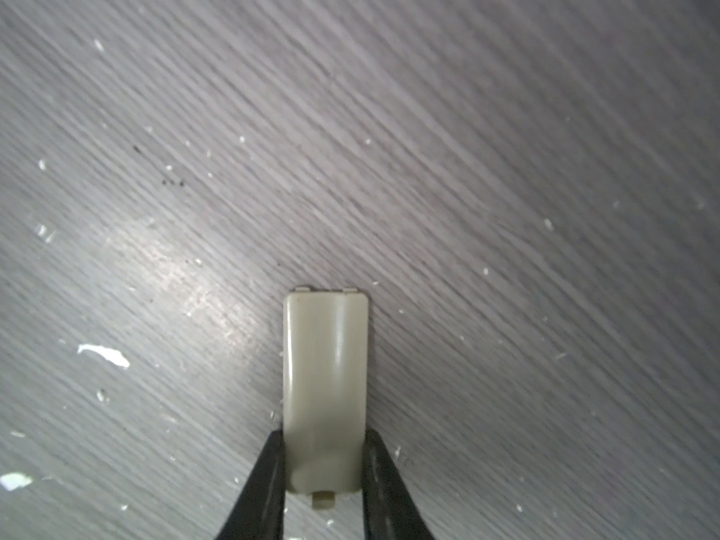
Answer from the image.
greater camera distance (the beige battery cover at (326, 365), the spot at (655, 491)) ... The spot at (655, 491).
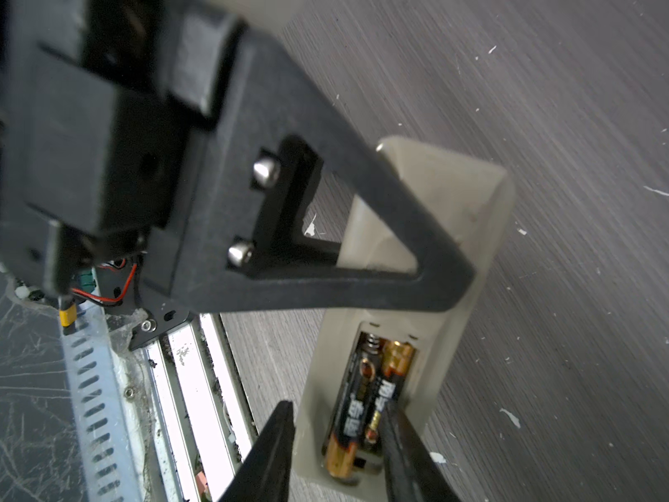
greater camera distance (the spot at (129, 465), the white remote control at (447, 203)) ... The spot at (129, 465).
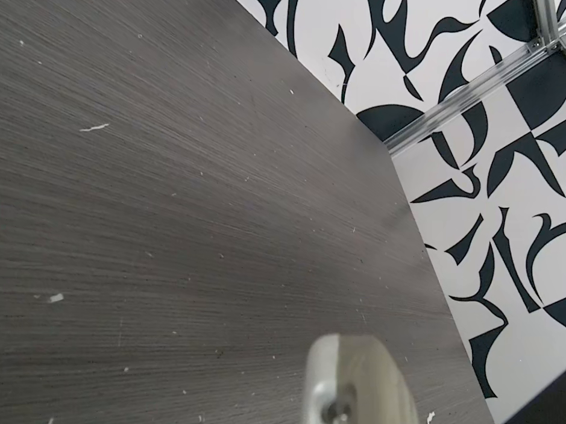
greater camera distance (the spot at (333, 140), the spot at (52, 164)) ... The spot at (333, 140).
